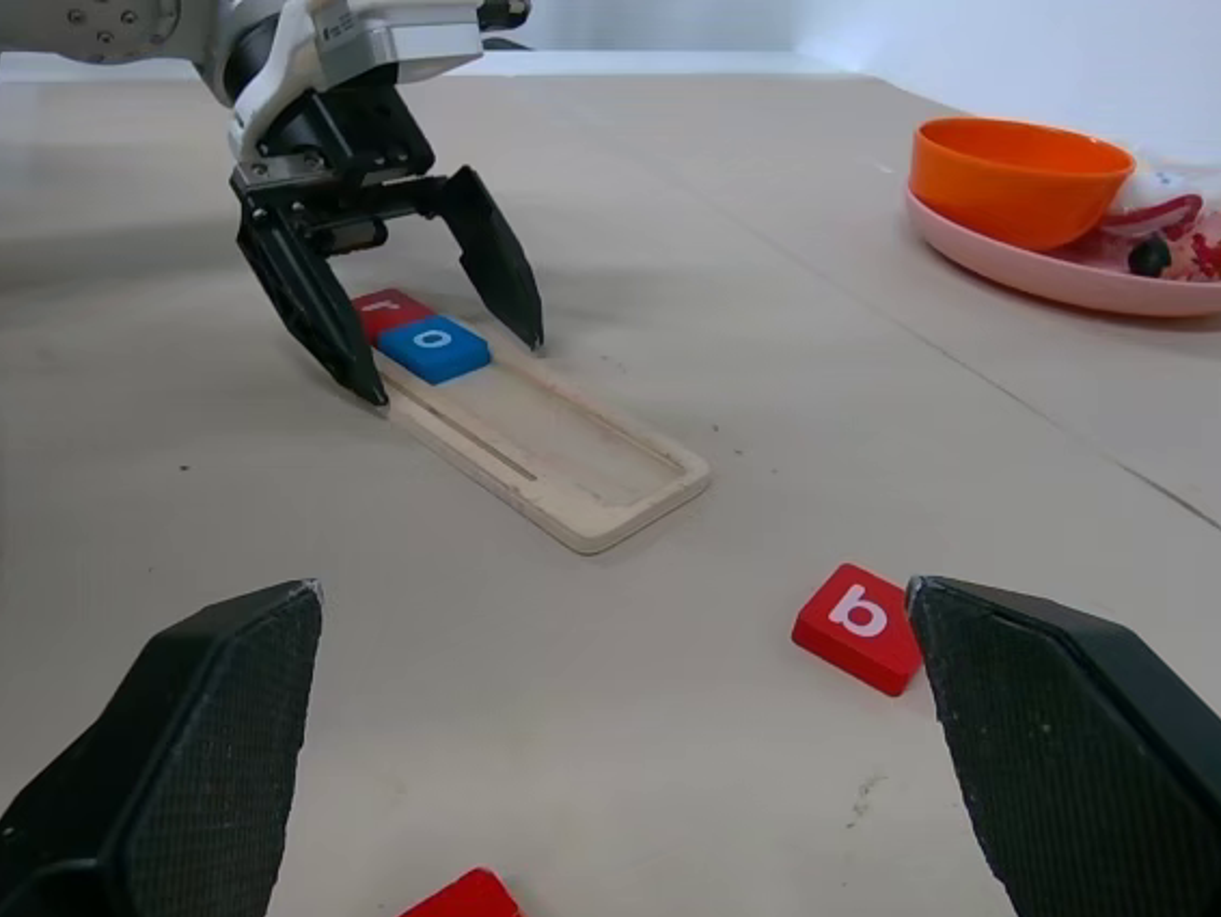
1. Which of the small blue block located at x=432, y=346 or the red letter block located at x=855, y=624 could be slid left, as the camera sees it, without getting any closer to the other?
the small blue block
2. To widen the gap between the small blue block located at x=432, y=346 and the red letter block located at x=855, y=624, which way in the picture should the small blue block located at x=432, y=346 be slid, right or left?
left
